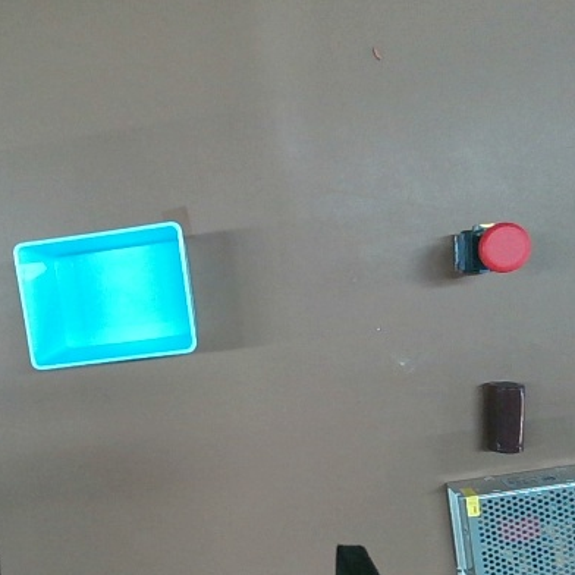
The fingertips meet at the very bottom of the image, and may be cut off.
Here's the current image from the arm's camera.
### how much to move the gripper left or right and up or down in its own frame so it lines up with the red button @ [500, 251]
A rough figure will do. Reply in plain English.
You'd move 9 inches to the right and 4 inches up.

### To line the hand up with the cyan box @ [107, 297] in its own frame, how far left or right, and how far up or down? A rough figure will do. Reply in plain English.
Aligning the claw with the cyan box @ [107, 297] in the gripper's own frame takes 3 inches to the left and 3 inches up.

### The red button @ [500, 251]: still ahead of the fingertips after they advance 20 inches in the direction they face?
no

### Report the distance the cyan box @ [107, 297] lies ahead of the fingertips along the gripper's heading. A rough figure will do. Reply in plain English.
Approx. 16 inches.

